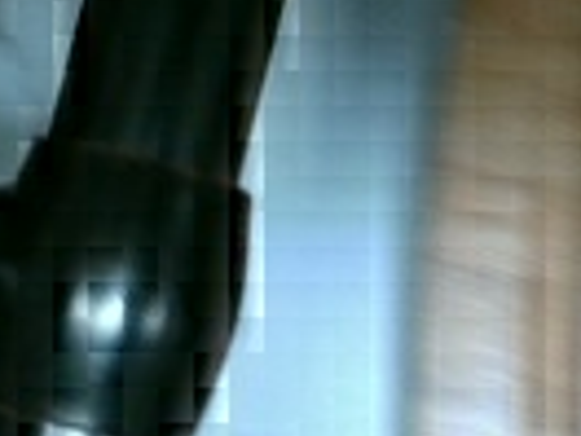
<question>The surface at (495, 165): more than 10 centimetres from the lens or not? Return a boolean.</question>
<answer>True</answer>
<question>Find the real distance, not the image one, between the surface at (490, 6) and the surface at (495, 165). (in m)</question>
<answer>Around 0.026 metres.</answer>
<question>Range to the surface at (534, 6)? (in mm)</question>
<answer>Looks like 223 millimetres.</answer>
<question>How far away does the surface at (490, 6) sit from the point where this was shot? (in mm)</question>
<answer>I'd say 224 millimetres.</answer>
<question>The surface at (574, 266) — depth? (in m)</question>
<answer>Maybe 0.221 metres.</answer>
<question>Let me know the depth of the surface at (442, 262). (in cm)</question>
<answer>It's about 22.1 centimetres away.</answer>
